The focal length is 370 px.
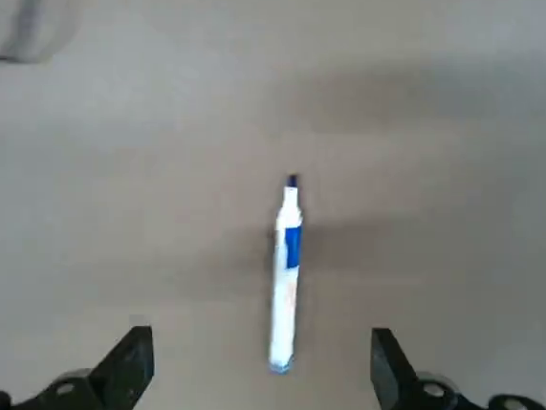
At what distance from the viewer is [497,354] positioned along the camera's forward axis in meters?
0.26

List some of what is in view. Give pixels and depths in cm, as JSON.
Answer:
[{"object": "marker", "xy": [285, 274], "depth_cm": 23.8}]

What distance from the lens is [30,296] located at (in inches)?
10.59

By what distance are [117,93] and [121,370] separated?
0.17 meters

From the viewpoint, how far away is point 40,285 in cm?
26.6

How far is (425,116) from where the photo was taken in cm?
21.5

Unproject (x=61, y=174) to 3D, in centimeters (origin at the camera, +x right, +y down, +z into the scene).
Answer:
(-13.6, -2.0, 24.1)

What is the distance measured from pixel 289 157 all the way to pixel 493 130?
122 mm

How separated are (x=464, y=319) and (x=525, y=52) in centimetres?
17.2

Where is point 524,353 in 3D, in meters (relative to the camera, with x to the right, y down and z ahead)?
(0.179, 0.106, 0.255)

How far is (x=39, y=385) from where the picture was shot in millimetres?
291

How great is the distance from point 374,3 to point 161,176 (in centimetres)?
15.9

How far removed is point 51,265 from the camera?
260 millimetres

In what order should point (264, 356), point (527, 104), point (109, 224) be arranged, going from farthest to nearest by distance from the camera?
point (264, 356), point (109, 224), point (527, 104)

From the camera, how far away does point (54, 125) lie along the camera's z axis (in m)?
0.23

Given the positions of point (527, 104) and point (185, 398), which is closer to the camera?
point (527, 104)

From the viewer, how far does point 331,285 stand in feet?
0.82

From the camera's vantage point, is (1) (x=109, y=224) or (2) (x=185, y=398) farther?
(2) (x=185, y=398)
